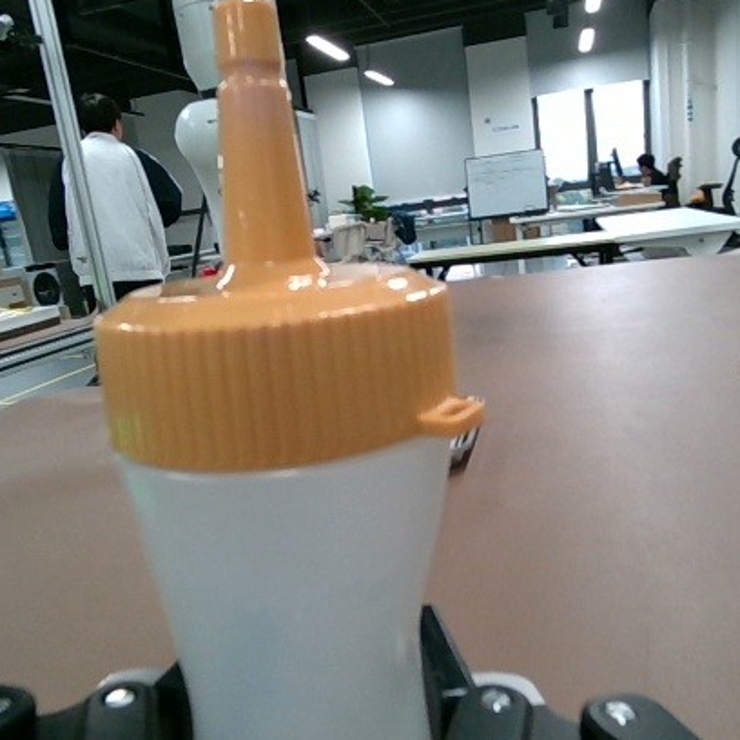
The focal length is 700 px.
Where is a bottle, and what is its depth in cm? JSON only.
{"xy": [285, 410], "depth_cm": 9.7}
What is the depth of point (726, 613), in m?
0.323
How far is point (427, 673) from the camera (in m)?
0.128
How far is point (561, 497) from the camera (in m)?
0.467
